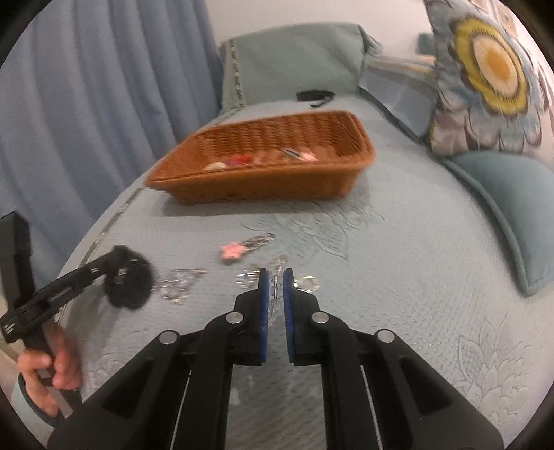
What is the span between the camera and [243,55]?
873 mm

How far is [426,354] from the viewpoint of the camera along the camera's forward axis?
0.103m

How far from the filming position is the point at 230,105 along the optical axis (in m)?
1.019

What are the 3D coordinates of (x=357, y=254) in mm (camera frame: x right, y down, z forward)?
(73, 26, 180)

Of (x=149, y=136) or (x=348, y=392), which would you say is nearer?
(x=348, y=392)

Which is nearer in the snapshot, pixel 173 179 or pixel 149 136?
pixel 173 179

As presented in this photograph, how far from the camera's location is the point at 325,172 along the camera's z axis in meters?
0.185

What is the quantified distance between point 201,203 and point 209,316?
17.3cm

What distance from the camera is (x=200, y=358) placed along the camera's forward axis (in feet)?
0.177

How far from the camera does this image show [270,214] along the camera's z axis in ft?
0.790

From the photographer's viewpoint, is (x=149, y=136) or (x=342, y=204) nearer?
(x=342, y=204)

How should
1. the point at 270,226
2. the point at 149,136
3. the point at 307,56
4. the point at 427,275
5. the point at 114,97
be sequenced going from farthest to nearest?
the point at 307,56 → the point at 149,136 → the point at 114,97 → the point at 270,226 → the point at 427,275

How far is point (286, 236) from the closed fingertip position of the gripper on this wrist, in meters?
0.086

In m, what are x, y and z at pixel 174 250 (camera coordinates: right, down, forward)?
(-0.118, 0.029, 0.228)

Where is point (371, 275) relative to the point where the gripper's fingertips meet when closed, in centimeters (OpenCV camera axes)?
(7.8, 0.6, 3.2)

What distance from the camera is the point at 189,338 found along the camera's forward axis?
67mm

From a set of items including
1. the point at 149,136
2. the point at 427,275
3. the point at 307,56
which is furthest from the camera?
the point at 307,56

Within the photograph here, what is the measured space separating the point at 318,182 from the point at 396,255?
105 millimetres

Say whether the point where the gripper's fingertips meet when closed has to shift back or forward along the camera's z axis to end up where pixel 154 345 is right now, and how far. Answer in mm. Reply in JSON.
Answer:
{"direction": "back", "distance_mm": 72}

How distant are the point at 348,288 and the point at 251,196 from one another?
0.154 metres

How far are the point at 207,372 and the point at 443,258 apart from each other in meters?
0.213

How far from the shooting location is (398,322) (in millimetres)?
127

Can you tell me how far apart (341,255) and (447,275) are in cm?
10.7

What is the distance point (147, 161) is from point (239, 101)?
2.052ft

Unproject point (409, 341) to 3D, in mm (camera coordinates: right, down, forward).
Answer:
(96, 84, 115)

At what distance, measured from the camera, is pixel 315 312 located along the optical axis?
3.07 inches

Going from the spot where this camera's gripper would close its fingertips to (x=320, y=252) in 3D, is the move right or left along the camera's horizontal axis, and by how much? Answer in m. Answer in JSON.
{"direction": "right", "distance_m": 0.039}
